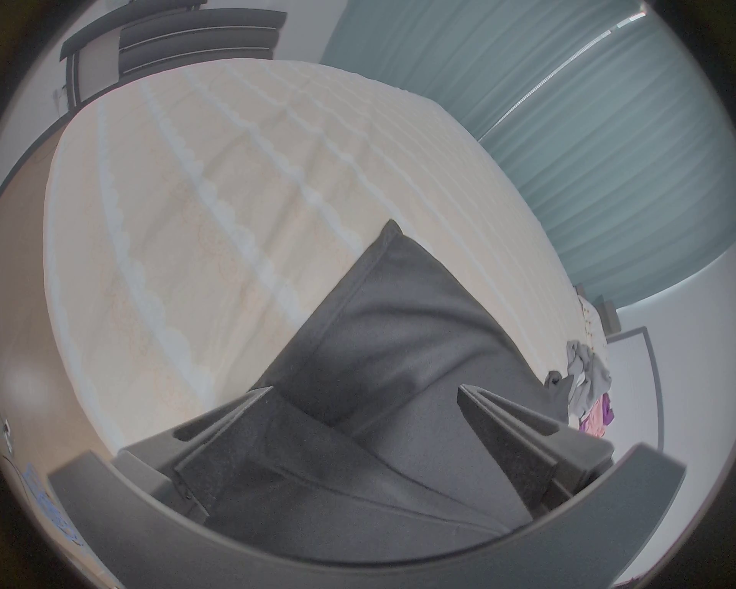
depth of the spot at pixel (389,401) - 129 mm
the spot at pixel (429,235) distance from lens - 231 mm
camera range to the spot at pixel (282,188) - 155 mm
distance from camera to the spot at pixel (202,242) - 112 mm
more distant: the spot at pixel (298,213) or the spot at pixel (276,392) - the spot at pixel (298,213)
